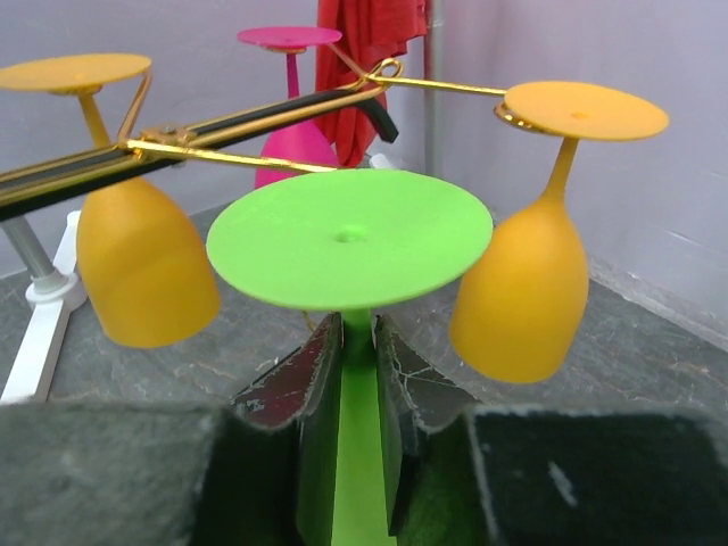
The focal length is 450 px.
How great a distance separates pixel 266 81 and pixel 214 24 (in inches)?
4.49

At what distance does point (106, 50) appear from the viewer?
0.587m

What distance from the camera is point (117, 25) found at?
1.907ft

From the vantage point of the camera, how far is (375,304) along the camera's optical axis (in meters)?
0.094

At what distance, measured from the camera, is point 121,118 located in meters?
0.636

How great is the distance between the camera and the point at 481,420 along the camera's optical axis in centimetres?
3.5

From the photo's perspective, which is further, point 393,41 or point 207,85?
point 207,85

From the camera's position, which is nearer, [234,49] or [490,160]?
[490,160]

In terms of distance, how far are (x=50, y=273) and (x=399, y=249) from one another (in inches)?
21.21

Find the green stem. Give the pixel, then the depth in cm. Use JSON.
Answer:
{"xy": [362, 377], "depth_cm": 12.8}

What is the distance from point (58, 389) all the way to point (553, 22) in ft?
2.079

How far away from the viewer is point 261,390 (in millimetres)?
83

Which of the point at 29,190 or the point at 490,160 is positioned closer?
the point at 29,190

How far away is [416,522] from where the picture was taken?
6.7 cm

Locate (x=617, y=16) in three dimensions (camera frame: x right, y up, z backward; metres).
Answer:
(0.243, 0.247, -0.421)

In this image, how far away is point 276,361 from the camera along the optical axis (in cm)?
45.1

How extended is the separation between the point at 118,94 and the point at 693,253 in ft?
2.417

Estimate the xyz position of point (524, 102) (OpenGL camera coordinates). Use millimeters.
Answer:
(79, 84, -217)
